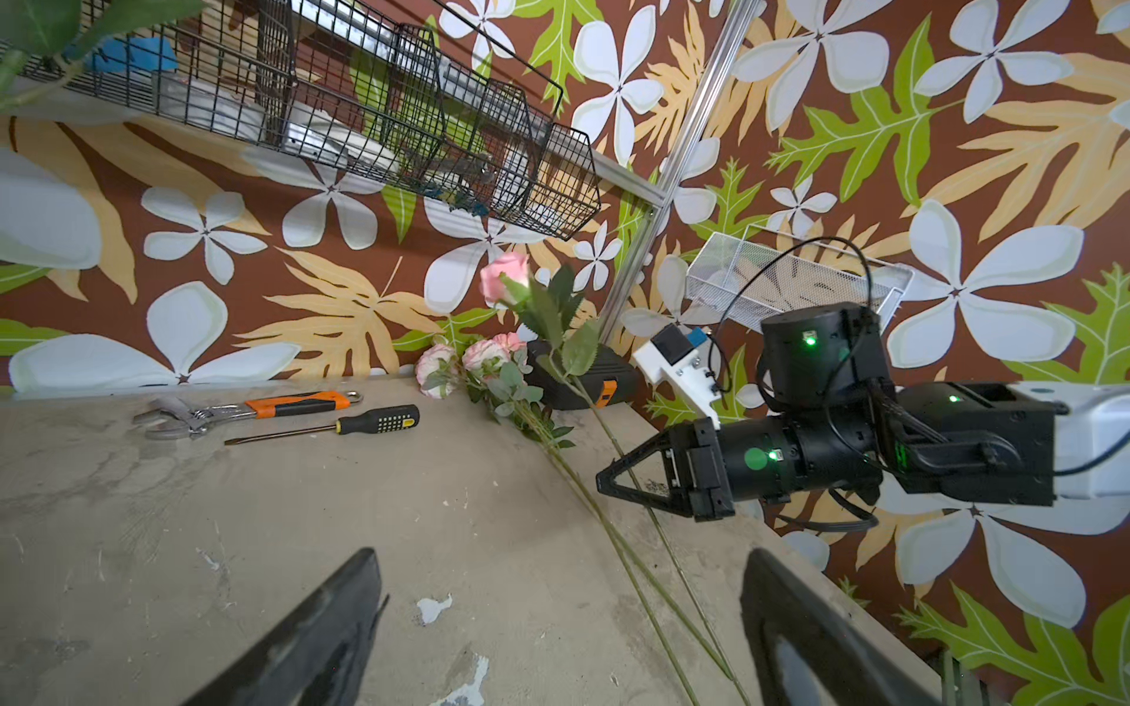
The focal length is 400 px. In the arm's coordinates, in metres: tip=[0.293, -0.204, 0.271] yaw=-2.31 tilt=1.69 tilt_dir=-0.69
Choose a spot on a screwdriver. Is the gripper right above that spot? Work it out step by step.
Screwdriver: at (390, 418)
Spot straight below the gripper: below the image
Offset right in the image: about -0.137 m
Offset up in the image: about 0.355 m
Image right, in the arm's axes = (cos(yaw), sin(yaw)) = (cos(-2.31), sin(-2.31)) = (-0.674, -0.739)
Image up, in the arm's axes = (-sin(yaw), cos(yaw)) = (0.739, -0.674)
Move = offset right * image right + offset up * image up = -0.137 * (-0.674, -0.739) + 0.355 * (0.739, -0.674) = (0.355, -0.138) m
Goal = tip + move = (0.293, -0.204) + (0.355, -0.138) = (0.648, -0.342) m
Distance to move = sqrt(0.355^2 + (-0.138)^2) = 0.381 m
Lined up (within 0.02 m)? 0.381 >= 0.02, so no
